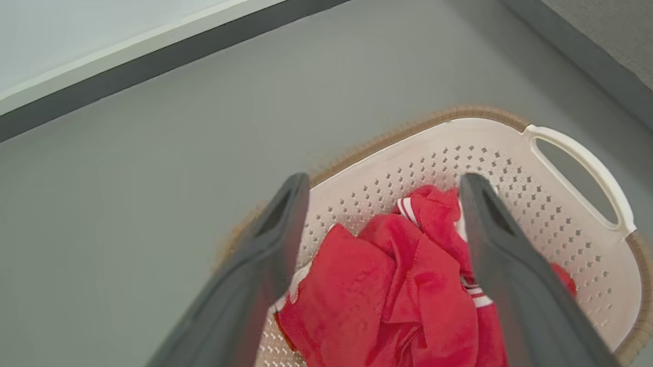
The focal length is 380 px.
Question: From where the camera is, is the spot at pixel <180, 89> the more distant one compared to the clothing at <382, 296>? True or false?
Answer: True

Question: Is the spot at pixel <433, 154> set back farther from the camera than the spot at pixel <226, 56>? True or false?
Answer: False

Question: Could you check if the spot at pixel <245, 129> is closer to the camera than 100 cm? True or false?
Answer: True

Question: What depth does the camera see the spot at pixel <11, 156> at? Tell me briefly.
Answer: Roughly 55.3 cm from the viewpoint.

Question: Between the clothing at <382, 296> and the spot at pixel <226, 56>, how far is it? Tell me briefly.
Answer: Roughly 43.8 cm.

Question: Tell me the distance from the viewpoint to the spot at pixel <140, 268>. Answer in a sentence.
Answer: The camera is 45.3 cm from the spot at pixel <140, 268>.

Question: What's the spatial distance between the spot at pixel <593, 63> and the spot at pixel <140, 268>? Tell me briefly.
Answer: Around 57.6 cm.

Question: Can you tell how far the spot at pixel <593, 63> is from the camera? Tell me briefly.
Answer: Depth: 40.2 cm.

